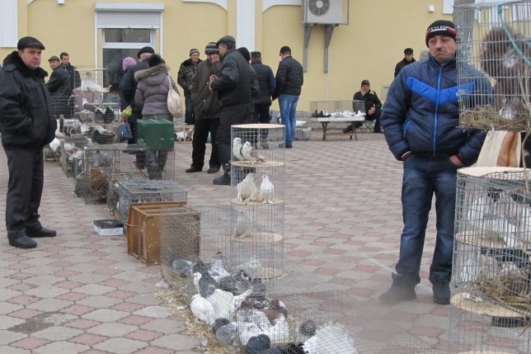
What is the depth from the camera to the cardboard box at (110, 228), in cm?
741.8
